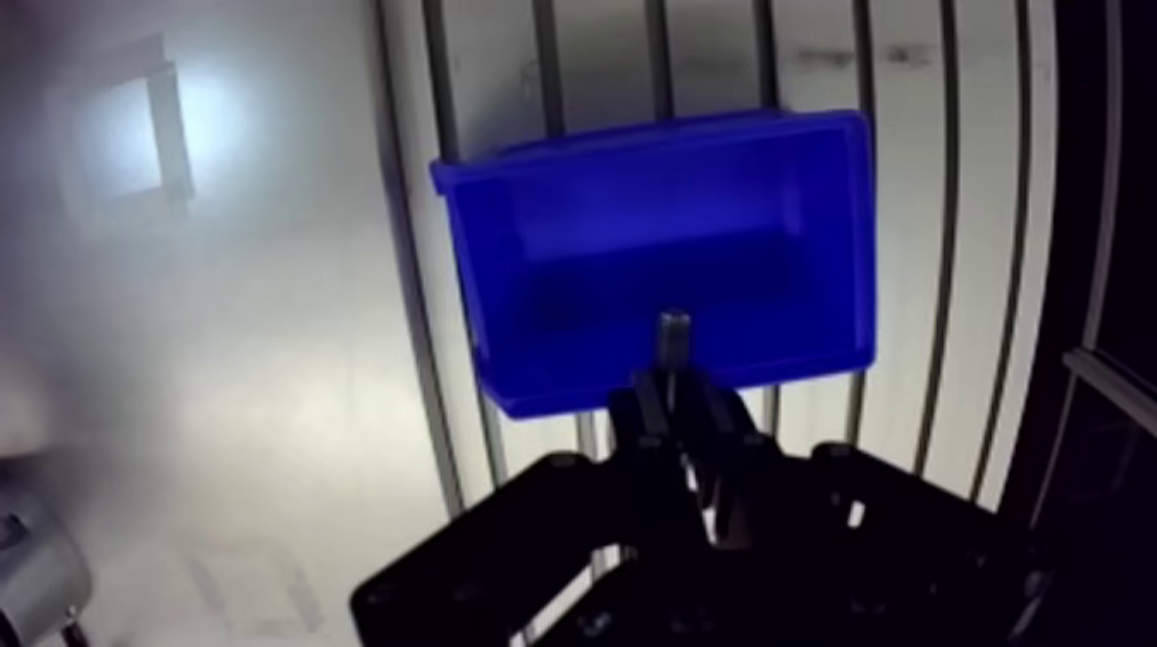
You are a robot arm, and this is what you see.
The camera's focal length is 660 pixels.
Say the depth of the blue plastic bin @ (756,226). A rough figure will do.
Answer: 0.30 meters.
